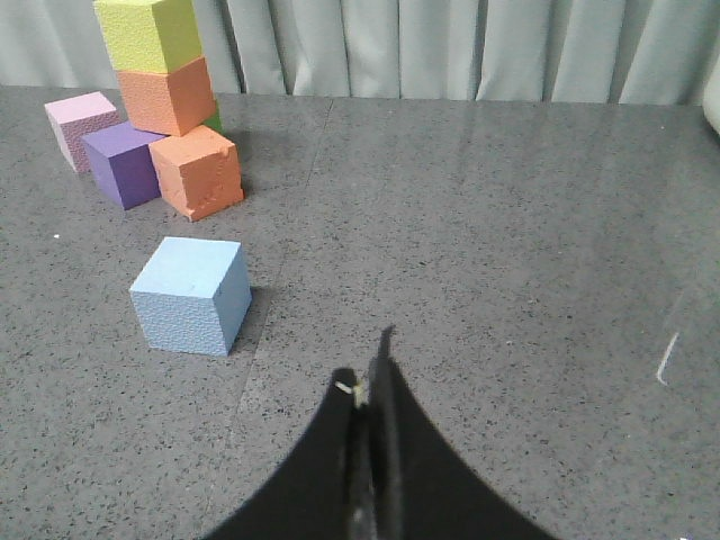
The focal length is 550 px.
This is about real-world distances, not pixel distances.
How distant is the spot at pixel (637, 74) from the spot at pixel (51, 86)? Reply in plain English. The straight-line distance between the spot at pixel (51, 86) and the spot at pixel (637, 74) is 31.8 inches.
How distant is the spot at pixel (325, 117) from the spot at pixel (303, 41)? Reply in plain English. The straight-line distance between the spot at pixel (303, 41) and the spot at pixel (325, 117) is 4.2 inches.
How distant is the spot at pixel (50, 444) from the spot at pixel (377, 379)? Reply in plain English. The straight-line distance between the spot at pixel (377, 379) and the spot at pixel (50, 444) is 12.9 inches.
